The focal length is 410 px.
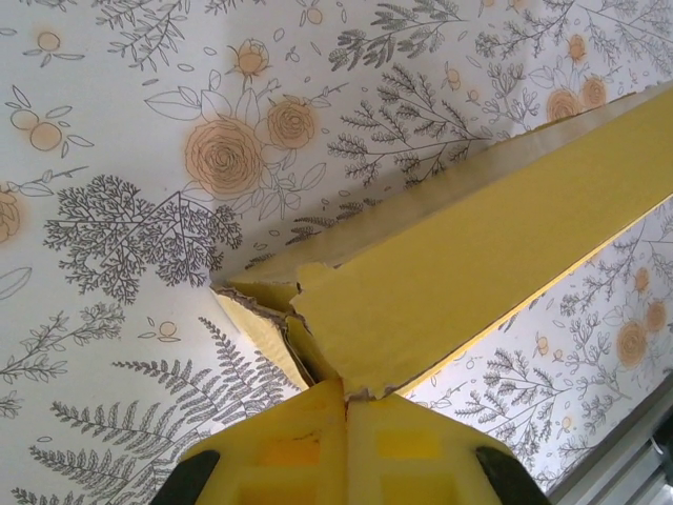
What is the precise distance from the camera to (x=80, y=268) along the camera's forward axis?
7.32 inches

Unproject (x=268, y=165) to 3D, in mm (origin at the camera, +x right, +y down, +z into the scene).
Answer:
(-39, -47, 221)

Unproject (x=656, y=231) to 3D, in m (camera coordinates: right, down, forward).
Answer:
(0.282, -0.019, 0.361)

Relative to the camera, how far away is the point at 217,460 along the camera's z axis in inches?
2.40

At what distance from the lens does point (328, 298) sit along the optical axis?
9.3cm

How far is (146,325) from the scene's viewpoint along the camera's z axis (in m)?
0.20

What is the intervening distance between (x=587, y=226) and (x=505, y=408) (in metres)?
0.22

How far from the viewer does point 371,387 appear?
0.269 feet

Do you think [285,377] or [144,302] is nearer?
[144,302]

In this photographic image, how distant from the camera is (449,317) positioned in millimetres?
92

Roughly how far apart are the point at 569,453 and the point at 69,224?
0.37m

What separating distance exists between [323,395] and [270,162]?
0.16 meters

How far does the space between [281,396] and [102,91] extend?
17.6cm

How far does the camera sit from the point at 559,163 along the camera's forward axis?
0.12 metres

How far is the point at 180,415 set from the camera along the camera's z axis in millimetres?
203

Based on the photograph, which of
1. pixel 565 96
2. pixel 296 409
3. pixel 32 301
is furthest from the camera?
pixel 565 96

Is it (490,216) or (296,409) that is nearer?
(296,409)

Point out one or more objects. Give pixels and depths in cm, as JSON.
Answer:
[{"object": "paper box", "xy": [473, 263], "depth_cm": 10.0}]
